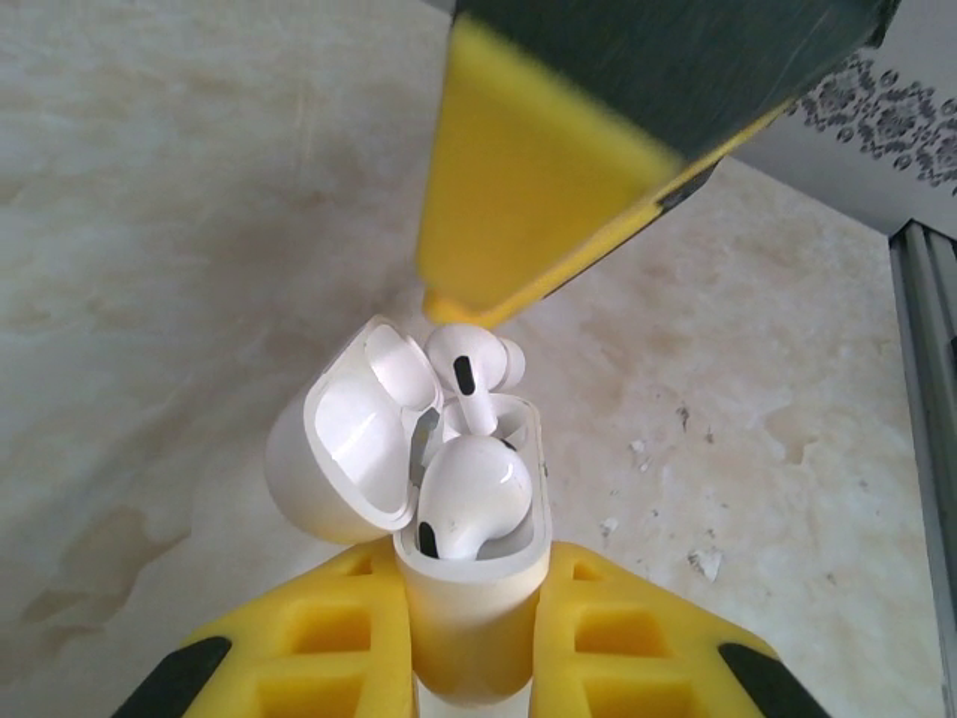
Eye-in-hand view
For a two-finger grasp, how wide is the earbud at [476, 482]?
1.5 cm

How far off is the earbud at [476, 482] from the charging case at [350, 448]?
1.7 cm

